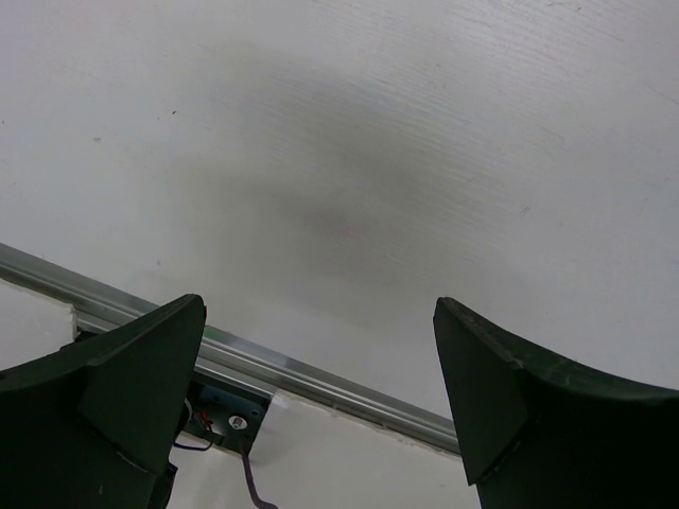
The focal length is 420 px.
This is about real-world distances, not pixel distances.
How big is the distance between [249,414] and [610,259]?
1.117 feet

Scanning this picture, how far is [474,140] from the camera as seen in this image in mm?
251

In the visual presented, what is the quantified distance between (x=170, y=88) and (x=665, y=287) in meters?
0.35

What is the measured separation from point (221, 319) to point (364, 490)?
0.25 meters

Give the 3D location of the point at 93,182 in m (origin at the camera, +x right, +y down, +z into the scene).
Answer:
(-0.182, -0.058, 0.316)

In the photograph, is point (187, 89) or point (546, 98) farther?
point (187, 89)

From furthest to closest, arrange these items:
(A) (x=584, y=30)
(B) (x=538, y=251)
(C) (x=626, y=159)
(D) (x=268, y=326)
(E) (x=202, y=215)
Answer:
(D) (x=268, y=326), (E) (x=202, y=215), (B) (x=538, y=251), (C) (x=626, y=159), (A) (x=584, y=30)

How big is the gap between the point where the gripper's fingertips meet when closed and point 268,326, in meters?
0.22

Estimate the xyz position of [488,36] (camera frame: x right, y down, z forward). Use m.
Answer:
(0.085, -0.120, 0.223)

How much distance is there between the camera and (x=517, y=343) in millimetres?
98

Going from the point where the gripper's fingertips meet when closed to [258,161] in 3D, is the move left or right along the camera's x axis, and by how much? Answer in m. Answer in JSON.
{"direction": "left", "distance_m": 0.044}

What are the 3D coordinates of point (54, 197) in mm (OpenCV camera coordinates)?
(-221, -49, 330)

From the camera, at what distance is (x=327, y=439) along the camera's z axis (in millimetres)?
412

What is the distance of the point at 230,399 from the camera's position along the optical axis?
409 mm

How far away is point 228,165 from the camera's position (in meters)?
0.29

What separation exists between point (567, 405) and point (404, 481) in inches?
16.48

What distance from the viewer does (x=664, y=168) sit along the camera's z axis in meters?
0.24

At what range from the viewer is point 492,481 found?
9.4cm

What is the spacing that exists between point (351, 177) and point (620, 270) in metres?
0.19

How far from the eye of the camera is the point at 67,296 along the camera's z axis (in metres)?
0.39

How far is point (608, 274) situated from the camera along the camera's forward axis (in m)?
0.28

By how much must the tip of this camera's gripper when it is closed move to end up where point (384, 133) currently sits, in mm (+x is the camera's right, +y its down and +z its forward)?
(38, -95, 109)

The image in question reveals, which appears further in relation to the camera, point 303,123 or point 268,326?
point 268,326

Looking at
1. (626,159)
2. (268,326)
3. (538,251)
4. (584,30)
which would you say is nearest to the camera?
(584,30)

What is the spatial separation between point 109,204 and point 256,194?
12.3 centimetres

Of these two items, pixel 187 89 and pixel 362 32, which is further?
pixel 187 89

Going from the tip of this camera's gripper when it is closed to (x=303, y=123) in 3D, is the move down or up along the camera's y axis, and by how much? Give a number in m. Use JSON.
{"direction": "up", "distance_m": 0.103}
